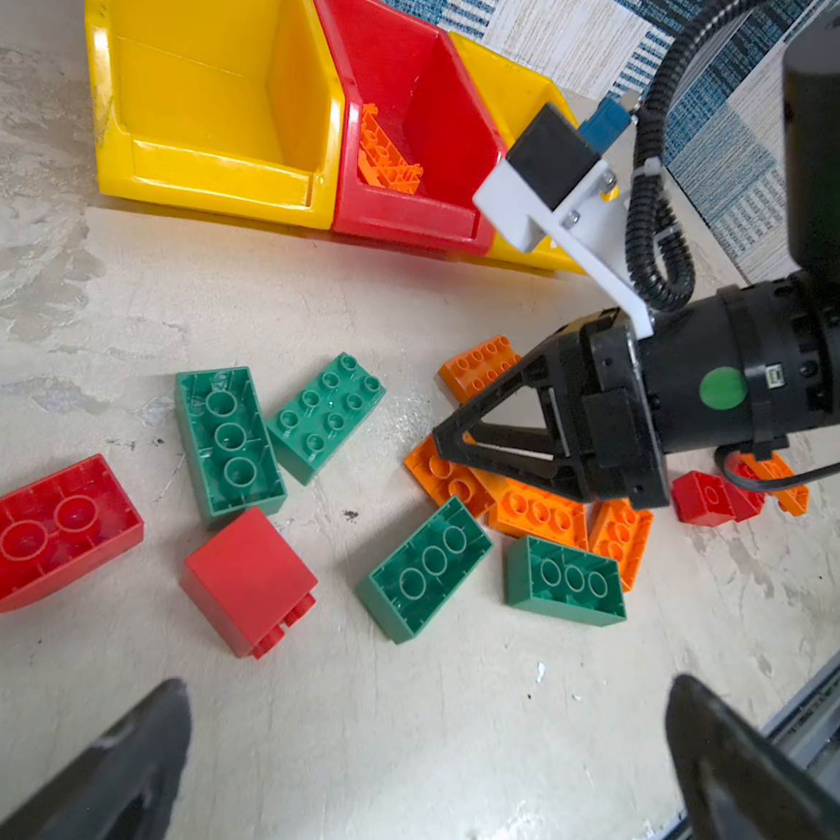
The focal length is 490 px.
Counting objects from the left edge of the photo, would the green lego located at (563, 583) be counted before the green brick located at (418, 577)?
Answer:
no
Which way does the green lego located at (563, 583) travel if it's shoved outward, away from the photo's middle, left or right?
Answer:
right
